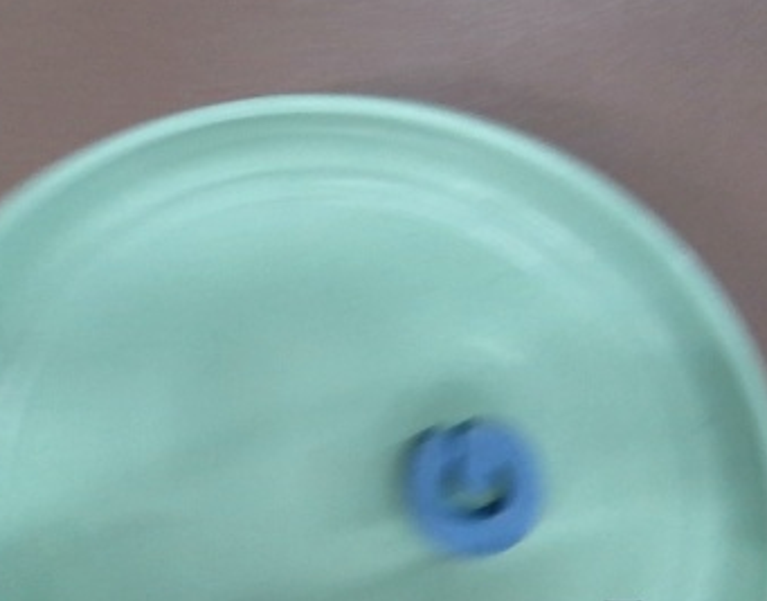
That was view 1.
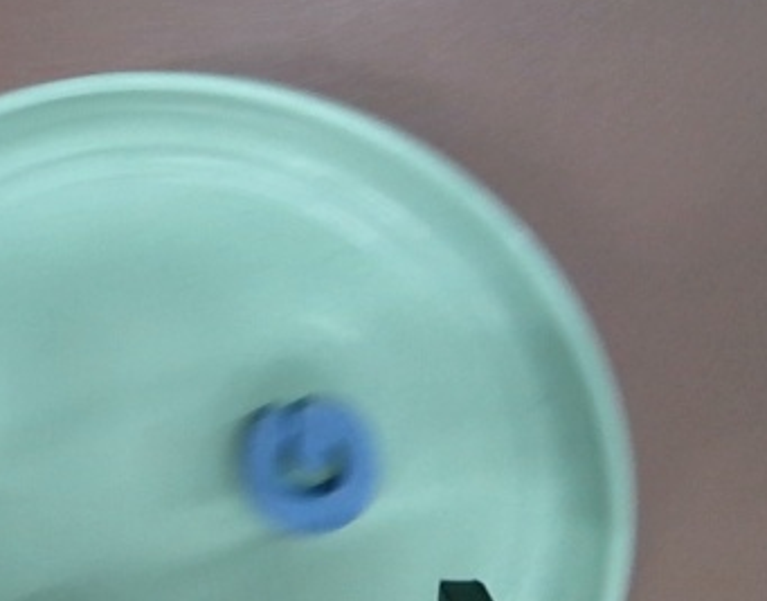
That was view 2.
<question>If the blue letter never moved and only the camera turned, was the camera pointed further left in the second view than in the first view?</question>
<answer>no</answer>
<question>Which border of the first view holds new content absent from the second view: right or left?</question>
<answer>left</answer>
